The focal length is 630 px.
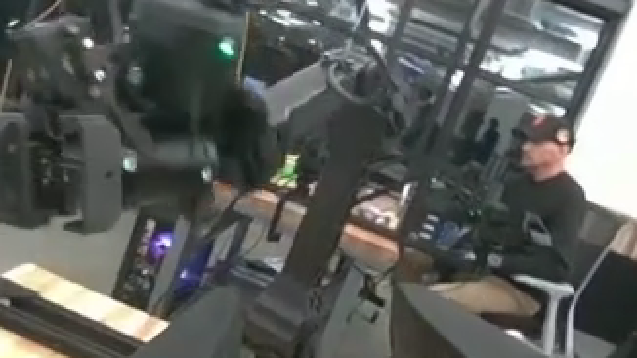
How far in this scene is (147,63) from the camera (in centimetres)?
37.0

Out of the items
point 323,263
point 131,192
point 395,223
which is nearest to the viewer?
point 131,192

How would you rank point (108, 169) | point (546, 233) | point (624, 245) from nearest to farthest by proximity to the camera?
point (108, 169), point (546, 233), point (624, 245)

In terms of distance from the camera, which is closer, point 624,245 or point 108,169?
point 108,169

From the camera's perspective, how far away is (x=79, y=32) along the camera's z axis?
34.3 cm

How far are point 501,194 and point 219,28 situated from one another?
1.865 meters

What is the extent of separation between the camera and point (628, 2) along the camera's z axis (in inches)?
161.99

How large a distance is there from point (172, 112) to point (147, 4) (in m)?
0.065

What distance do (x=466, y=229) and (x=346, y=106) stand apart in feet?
5.373

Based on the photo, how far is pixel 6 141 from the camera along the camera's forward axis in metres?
0.312

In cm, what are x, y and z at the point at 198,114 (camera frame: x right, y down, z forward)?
(-7.6, -4.0, 39.3)

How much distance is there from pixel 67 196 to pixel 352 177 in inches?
15.94

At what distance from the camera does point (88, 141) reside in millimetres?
300

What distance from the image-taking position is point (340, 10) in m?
4.342

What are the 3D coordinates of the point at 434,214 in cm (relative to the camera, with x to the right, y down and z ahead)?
(40.8, 12.7, 230.4)

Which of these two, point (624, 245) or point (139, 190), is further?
point (624, 245)

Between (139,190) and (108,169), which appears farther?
(139,190)

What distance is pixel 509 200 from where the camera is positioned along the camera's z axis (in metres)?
2.087

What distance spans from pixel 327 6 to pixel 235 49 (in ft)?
13.473

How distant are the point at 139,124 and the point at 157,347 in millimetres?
319

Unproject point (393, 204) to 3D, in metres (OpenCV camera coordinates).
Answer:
(0.276, 0.097, 2.420)

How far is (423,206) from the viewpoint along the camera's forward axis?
226.6 centimetres

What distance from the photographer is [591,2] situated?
13.739 feet
